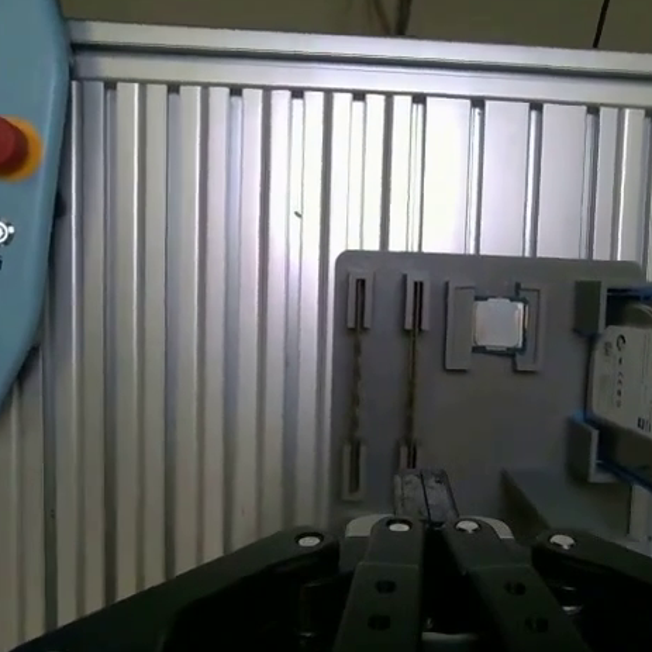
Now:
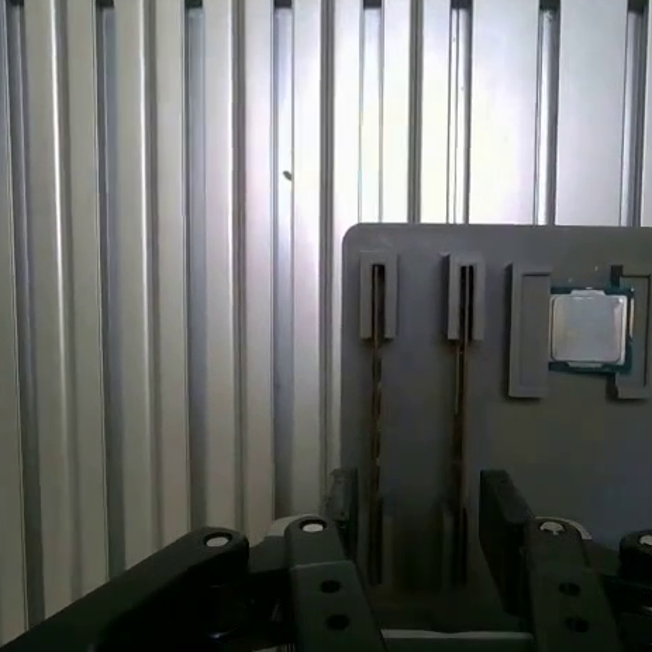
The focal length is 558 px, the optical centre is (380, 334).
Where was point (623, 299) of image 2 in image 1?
[520, 305]
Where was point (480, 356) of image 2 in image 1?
[427, 342]
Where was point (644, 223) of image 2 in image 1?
[539, 253]
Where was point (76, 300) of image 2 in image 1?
[147, 299]
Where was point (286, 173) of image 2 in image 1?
[297, 213]
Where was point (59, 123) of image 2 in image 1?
[138, 175]
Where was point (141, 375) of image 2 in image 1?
[192, 352]
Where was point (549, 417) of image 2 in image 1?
[473, 383]
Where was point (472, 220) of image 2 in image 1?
[423, 249]
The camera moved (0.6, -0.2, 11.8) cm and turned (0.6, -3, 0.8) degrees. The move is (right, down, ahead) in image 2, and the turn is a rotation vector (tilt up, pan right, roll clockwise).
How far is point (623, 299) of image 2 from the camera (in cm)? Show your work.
Match in image 1: (520, 305)
Lens distortion: small
Corrected for the turn = (520, 305) rotated by (-0.6, 3, -0.8) degrees = (551, 308)
Shift in x = 551 - 623 = -72 px
Pixels from centre = 551 - 380 = 171 px
Depth = (focal length * move right - pixels from centre * move ahead) / shift = (558 * 0.6 - 171 * 11.8) / (-72) = (334.8 - 2017.8) / (-72) = -1683 / (-72) = 23.4 cm
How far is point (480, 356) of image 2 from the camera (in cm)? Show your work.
Match in image 1: (427, 342)
Lens distortion: small
Corrected for the turn = (427, 342) rotated by (-0.6, 3, -0.8) degrees = (457, 347)
Shift in x = 457 - 480 = -23 px
Pixels from centre = 457 - 380 = 77 px
Depth = (focal length * move right - pixels from centre * move ahead) / shift = (558 * 0.6 - 77 * 11.8) / (-23) = (334.8 - 908.6) / (-23) = -573.8 / (-23) = 24.9 cm
